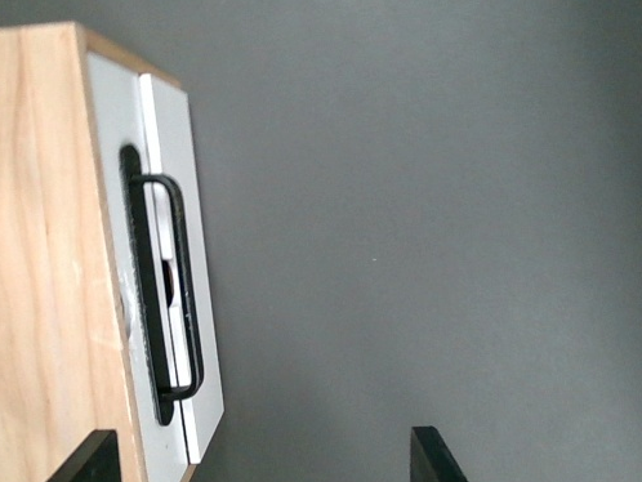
<question>distance camera the spot at (285, 478)
Report lengths in cm.</question>
<answer>About 54.2 centimeters from the camera.</answer>
<question>distance camera the spot at (254, 112)
Report lengths in cm.</question>
<answer>About 49.0 centimeters from the camera.</answer>
<question>distance camera the spot at (408, 179)
Report lengths in cm.</question>
<answer>About 49.6 centimeters from the camera.</answer>
<question>distance camera the spot at (549, 47)
Report lengths in cm.</question>
<answer>About 47.9 centimeters from the camera.</answer>
